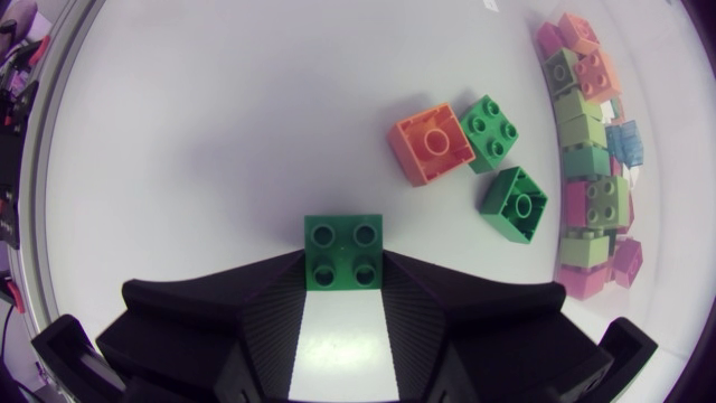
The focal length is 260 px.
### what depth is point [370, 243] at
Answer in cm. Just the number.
9.4

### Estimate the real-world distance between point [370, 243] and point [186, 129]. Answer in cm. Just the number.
12.1

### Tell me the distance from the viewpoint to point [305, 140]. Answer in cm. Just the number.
13.0

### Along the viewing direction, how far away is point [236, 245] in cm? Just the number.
12.2

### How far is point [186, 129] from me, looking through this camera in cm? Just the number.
12.5

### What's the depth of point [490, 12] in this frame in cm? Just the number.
15.3

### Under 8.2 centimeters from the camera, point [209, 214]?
no

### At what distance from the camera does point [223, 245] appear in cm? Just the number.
12.2

